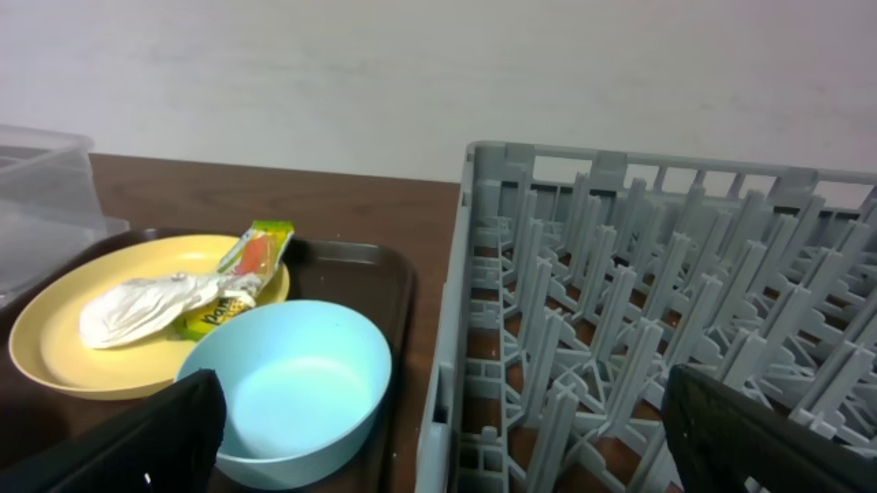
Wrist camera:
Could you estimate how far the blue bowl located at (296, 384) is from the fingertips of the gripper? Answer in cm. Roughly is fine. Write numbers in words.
Twenty-two centimetres

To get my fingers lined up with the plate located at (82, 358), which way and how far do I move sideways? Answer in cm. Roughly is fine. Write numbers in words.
Twenty-four centimetres left

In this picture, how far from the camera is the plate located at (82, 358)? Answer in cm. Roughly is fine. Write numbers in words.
Thirty centimetres

